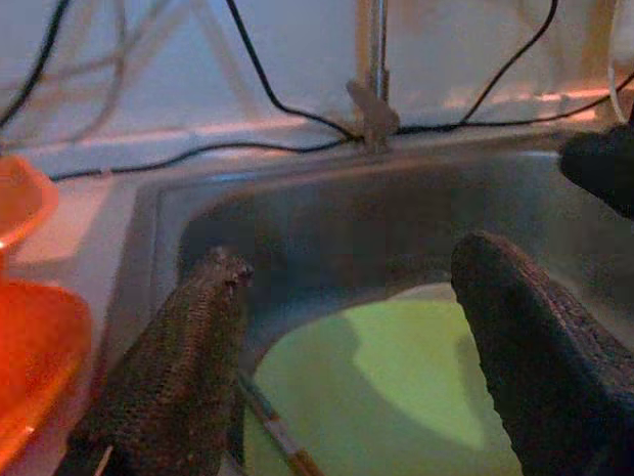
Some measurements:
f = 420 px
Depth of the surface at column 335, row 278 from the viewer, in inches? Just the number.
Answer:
18.1
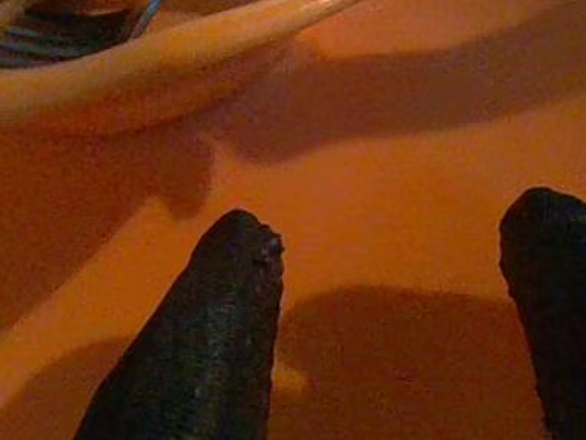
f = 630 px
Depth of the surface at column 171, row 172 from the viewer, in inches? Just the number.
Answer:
5.6
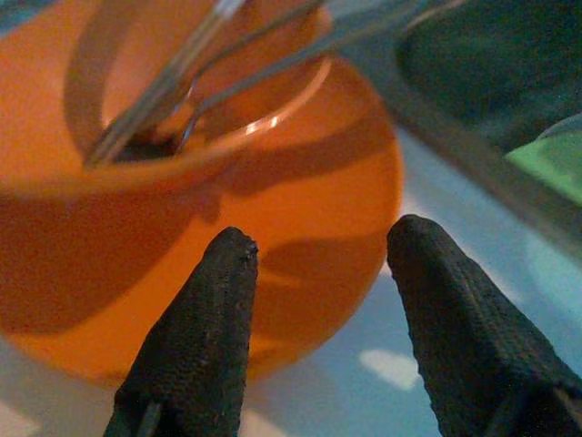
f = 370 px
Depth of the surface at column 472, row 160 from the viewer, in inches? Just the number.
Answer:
8.1
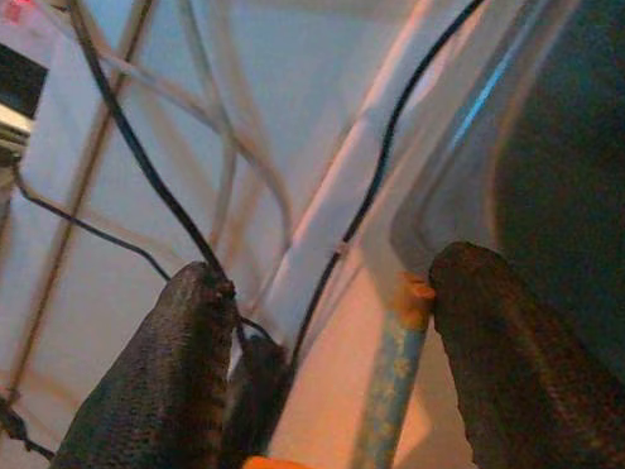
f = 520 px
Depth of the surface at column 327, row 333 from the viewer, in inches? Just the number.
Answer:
14.2
